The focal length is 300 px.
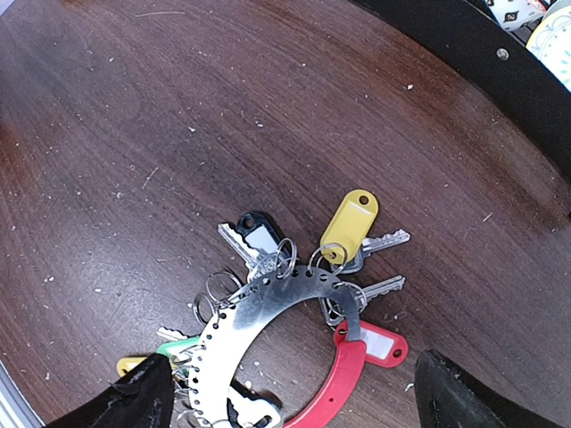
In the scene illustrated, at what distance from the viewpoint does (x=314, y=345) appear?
168 mm

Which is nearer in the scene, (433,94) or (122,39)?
(433,94)

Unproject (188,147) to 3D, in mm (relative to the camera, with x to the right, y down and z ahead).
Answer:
(-68, -43, 194)

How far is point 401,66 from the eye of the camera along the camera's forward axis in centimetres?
20.0

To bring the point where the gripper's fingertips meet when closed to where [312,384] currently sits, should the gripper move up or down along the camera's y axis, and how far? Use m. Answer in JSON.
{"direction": "down", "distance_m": 0.051}

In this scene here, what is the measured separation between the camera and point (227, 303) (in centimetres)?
16.2

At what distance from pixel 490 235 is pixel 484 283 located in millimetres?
32

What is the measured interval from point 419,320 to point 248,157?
15.0 centimetres

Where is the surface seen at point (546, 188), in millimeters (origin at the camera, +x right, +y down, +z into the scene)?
(204, -18, 180)

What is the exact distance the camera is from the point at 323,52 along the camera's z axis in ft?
0.67

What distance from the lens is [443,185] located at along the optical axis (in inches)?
7.21

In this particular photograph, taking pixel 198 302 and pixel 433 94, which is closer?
pixel 198 302

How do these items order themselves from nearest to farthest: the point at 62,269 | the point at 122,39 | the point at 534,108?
1. the point at 534,108
2. the point at 62,269
3. the point at 122,39

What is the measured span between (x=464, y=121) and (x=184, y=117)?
203 mm

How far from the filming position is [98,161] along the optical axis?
0.20 metres

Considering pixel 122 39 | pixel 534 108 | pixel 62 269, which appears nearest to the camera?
pixel 534 108

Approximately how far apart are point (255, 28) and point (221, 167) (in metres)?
0.12

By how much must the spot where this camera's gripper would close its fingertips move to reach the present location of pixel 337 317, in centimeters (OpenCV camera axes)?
(2.7, 0.7, 7.6)

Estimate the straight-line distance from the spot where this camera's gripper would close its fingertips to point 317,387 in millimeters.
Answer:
90

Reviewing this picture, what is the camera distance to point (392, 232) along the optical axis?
7.05 inches

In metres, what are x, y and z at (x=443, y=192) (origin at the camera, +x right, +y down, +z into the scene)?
(0.102, -0.013, 0.182)

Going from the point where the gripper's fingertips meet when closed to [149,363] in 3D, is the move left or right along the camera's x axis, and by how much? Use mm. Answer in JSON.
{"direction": "left", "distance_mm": 46}

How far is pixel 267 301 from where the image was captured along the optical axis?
162 mm

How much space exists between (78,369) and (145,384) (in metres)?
0.17

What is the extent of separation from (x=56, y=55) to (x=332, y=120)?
0.29 meters

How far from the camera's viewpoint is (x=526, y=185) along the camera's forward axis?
18.1cm
